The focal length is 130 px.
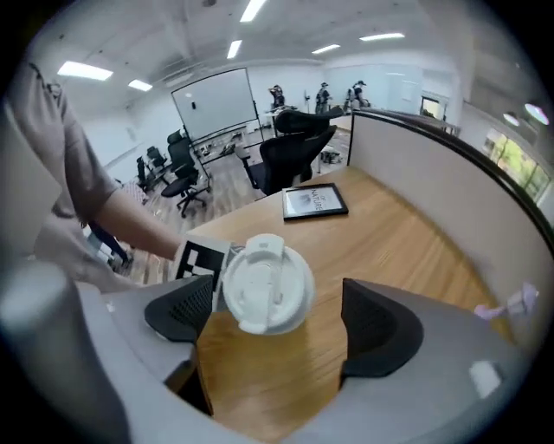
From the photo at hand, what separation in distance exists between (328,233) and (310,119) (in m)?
0.487

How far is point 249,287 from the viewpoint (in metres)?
0.100

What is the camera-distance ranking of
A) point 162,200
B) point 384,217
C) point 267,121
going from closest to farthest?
point 384,217 → point 162,200 → point 267,121

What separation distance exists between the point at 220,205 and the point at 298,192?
1565 millimetres

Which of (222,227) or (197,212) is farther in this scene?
(197,212)

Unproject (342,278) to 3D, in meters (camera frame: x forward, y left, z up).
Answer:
(0.256, -0.150, -0.141)

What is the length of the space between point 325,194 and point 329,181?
0.101 m

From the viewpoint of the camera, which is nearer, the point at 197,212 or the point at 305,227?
the point at 305,227

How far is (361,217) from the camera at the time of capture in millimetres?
355

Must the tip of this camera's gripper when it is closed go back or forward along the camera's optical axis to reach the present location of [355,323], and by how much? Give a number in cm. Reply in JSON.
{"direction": "back", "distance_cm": 5.0}

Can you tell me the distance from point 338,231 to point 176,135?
2.390 meters

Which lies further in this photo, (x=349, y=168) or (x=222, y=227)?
(x=349, y=168)

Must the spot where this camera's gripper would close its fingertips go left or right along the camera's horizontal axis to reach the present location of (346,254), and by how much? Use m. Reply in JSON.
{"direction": "right", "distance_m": 0.183}

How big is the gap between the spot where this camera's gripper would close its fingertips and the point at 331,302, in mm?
215

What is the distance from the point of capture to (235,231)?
1.359 ft

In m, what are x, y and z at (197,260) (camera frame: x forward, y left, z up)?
(0.134, 0.090, -0.052)

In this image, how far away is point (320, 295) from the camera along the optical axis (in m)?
0.244

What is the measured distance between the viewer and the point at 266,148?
0.637 metres

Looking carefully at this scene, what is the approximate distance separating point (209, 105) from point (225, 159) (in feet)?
5.340

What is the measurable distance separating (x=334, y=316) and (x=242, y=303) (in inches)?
8.93

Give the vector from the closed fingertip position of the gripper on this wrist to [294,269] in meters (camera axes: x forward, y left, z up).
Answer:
(0.003, -0.024, 0.006)

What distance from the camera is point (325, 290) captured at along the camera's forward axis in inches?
9.74

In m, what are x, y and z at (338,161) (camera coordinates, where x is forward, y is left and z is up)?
(2.037, -1.085, 0.935)

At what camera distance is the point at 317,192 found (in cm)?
45.4

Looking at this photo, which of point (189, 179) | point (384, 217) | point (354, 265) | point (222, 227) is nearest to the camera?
point (354, 265)

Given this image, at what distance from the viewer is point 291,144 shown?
64.5 cm

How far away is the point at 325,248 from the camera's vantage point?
1.031 feet
